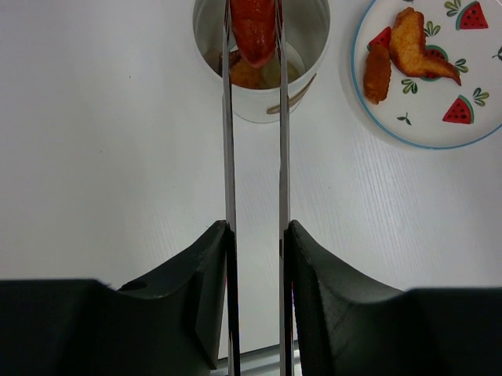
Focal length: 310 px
Depth of the probably light lunch box near <259, 101> from the viewer? No need to be exact. Tell me briefly.

Approximately 258 mm.

